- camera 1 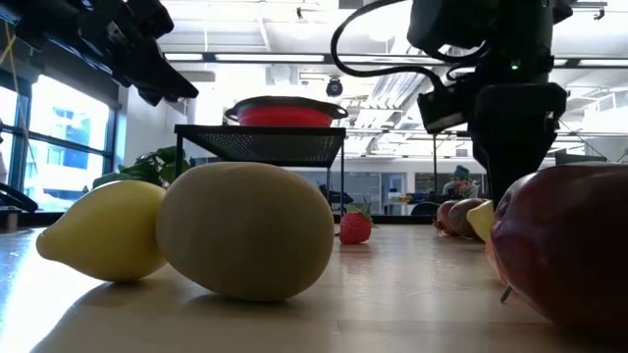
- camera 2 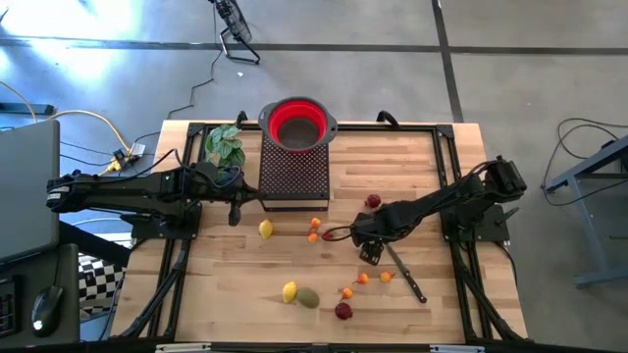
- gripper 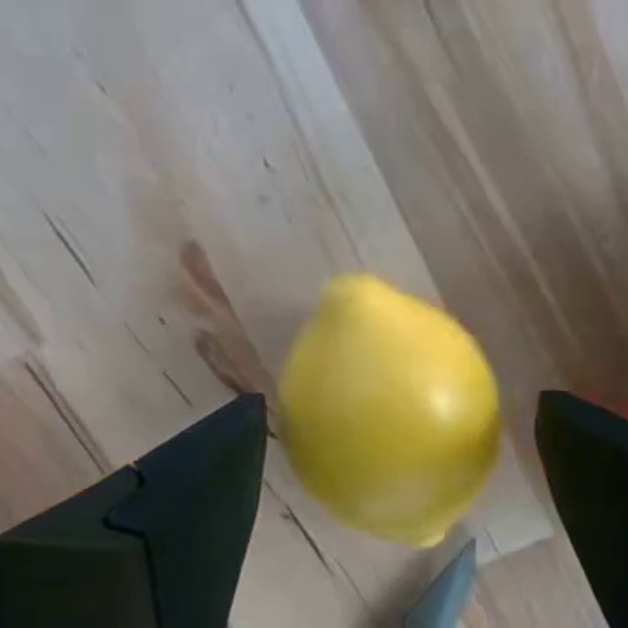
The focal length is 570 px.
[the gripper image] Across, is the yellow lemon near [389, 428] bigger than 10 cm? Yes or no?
no
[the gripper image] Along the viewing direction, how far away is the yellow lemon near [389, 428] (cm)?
9.9 cm
